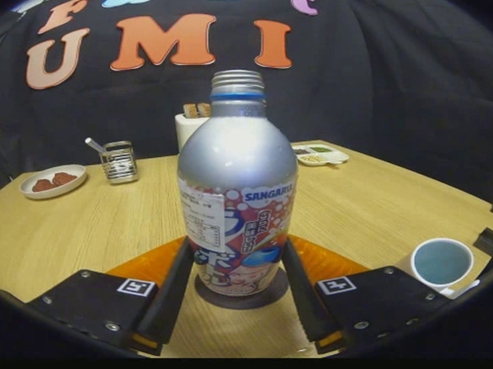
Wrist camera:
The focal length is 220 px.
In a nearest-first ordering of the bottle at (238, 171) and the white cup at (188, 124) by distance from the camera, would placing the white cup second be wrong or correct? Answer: correct
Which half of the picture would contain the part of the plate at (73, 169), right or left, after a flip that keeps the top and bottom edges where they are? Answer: right
